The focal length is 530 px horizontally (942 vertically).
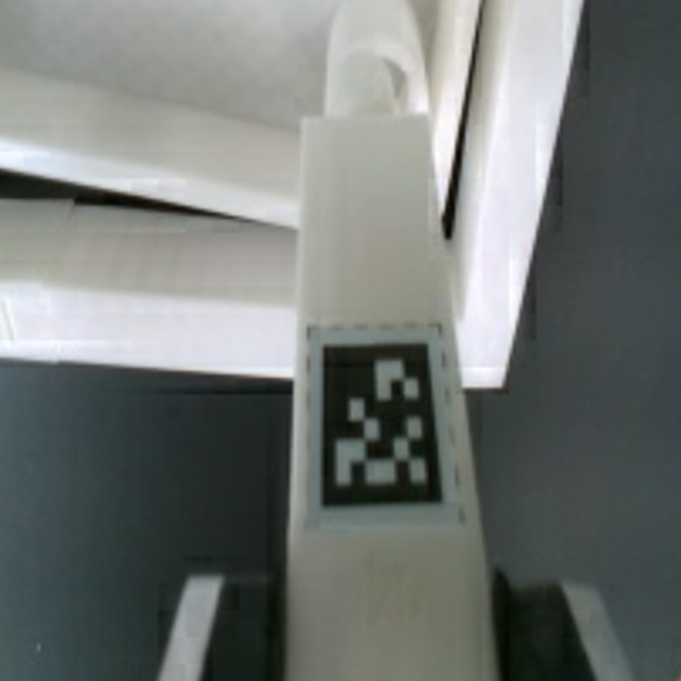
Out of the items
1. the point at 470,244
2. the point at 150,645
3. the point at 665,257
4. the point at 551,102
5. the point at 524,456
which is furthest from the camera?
the point at 150,645

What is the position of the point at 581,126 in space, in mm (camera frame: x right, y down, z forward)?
(91, -45, 199)

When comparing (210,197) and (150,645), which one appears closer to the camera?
(210,197)

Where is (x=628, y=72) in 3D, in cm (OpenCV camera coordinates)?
(10.4, -5.5, 19.1)

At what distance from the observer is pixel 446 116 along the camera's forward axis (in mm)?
169

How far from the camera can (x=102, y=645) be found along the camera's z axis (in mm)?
331

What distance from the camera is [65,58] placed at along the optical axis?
7.42 inches

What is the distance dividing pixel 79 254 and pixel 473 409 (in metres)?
0.17

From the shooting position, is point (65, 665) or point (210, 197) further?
point (65, 665)

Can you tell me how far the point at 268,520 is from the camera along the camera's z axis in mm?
286

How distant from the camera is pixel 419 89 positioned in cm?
16.5

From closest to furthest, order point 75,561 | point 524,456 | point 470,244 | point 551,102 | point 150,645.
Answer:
point 551,102 < point 470,244 < point 524,456 < point 75,561 < point 150,645

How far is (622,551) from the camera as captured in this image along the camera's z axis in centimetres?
29.4

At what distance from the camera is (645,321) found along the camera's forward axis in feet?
0.77

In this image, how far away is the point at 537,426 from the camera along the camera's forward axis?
0.26 meters

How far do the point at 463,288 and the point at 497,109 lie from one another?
0.145 feet

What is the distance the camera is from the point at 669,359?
0.24 m

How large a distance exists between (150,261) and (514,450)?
0.18 meters

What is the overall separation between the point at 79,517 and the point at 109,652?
0.07 metres

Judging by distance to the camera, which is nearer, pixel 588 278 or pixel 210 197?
pixel 210 197

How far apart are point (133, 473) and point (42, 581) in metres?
0.08

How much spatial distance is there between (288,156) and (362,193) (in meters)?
0.09

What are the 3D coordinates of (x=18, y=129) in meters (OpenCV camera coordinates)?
(-0.104, -0.039, 0.176)
